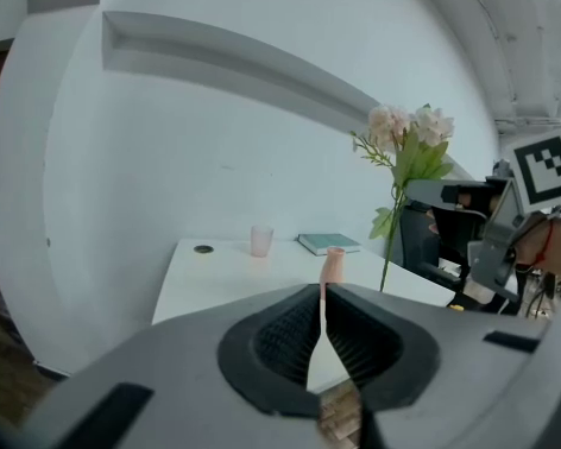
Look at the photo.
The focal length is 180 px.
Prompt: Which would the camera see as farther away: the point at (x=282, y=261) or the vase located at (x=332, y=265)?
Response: The point at (x=282, y=261).

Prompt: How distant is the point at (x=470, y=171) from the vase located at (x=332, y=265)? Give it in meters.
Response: 2.243 meters.

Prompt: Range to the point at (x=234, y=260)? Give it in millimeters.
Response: 594 millimeters.

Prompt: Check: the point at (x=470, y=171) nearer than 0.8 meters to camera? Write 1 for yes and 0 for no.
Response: 0

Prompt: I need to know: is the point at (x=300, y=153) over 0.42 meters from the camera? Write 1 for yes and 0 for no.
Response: 1

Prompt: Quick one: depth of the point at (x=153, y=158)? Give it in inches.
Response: 22.9 inches.

